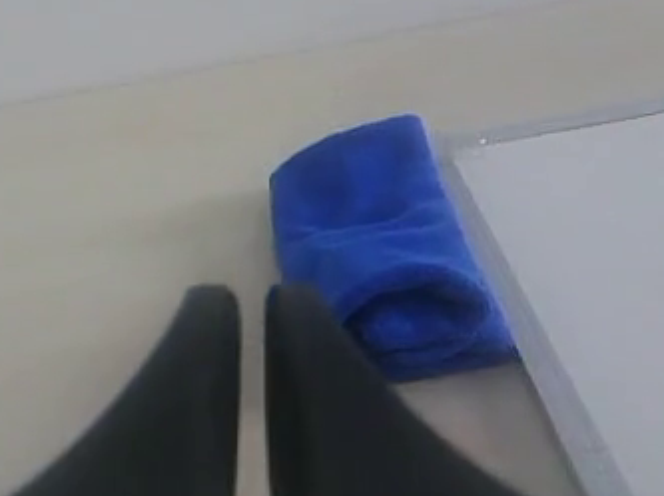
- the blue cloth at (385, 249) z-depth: 42 centimeters.
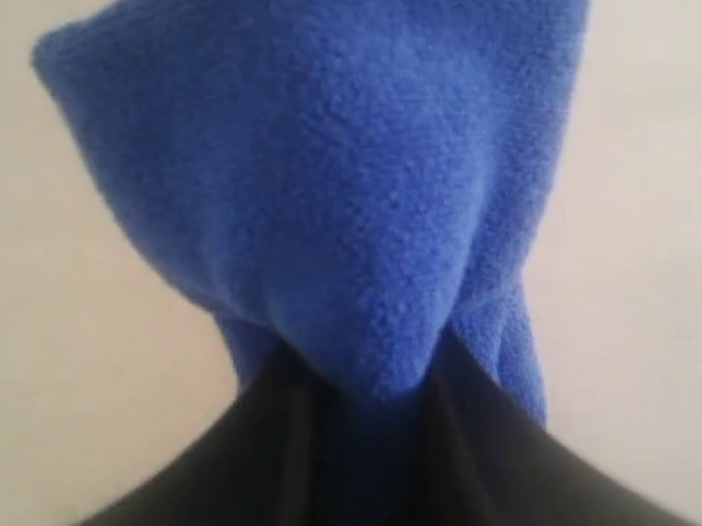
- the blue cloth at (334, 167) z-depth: 9 centimeters.
